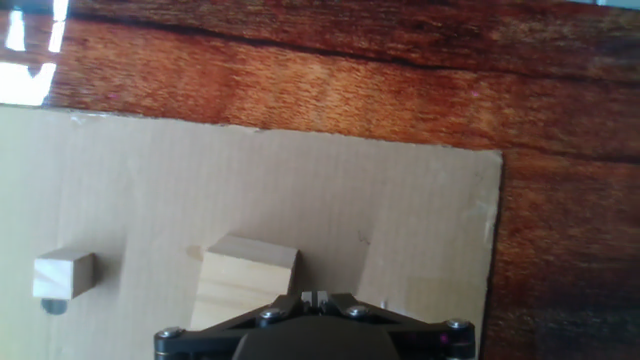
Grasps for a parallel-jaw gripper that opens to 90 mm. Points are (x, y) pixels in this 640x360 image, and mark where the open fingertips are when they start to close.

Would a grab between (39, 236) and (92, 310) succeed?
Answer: Yes

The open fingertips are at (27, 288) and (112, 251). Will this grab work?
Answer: Yes

